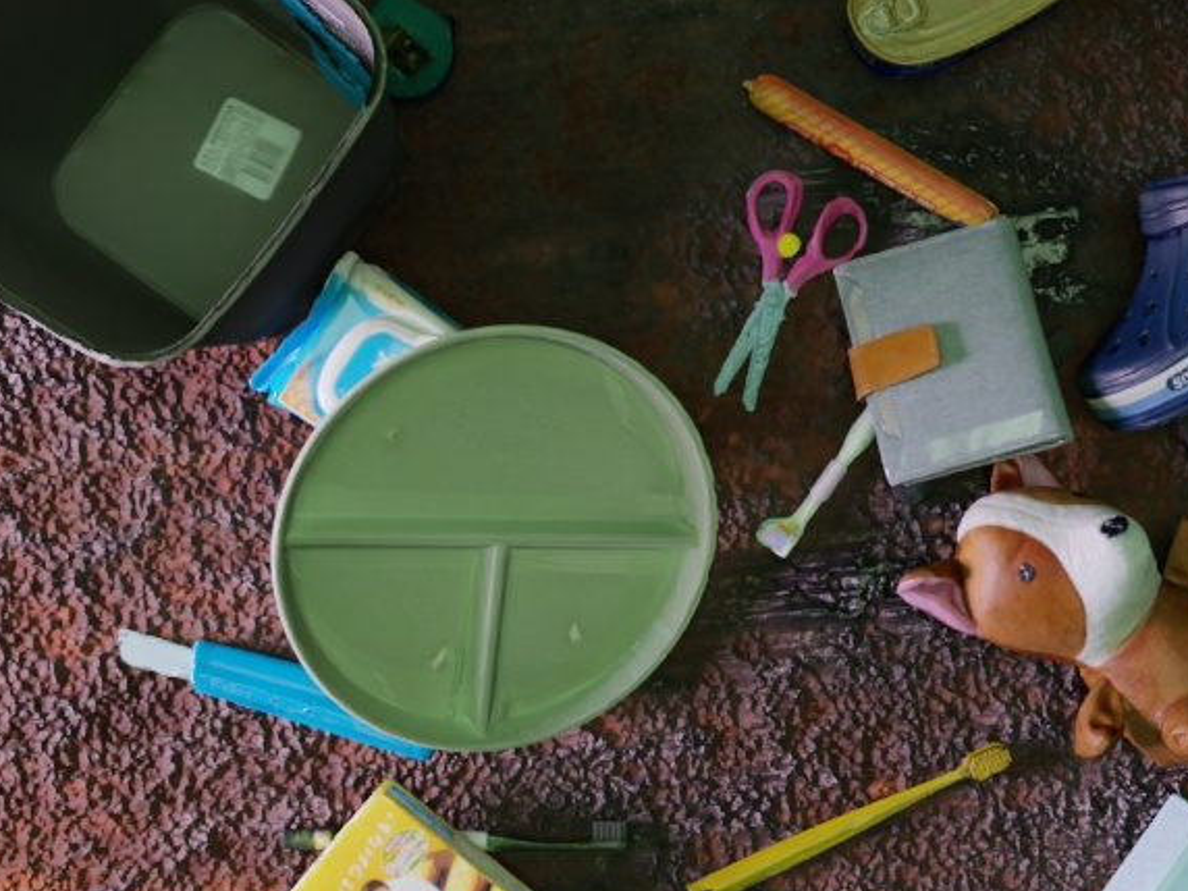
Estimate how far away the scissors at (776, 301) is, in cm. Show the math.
Edge pixels: (838, 196), (744, 410)
Real size across the view ~ 12.9 cm
Size in pixels = sqrt((838 - 744)**2 + (410 - 196)**2) = 234 px
Focal length ~ 1910 px
Depth = focal length * real size / size in pixels = 1910 * 12.9 / 234 = 105.3 cm
